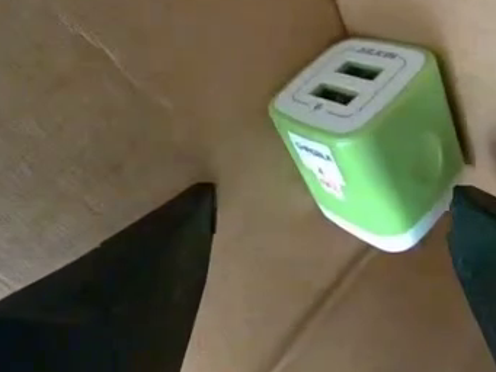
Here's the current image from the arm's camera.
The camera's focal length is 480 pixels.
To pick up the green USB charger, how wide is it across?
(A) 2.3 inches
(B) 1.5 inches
B

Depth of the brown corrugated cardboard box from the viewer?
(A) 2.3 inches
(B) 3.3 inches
B

